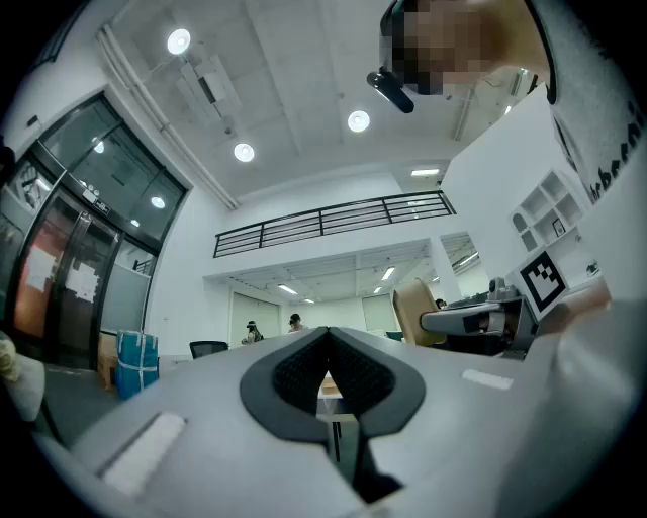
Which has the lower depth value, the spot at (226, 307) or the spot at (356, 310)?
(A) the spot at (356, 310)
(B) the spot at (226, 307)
B
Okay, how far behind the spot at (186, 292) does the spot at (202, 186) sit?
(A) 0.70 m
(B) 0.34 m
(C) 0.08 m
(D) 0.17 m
A
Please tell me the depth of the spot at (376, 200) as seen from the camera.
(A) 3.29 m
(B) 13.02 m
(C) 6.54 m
A
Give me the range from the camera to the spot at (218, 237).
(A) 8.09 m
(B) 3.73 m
B
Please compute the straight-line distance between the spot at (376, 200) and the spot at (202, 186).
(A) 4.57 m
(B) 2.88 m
A
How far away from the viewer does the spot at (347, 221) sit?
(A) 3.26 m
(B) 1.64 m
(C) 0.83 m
A
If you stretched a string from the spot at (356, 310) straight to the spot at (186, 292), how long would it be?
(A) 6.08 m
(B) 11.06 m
A
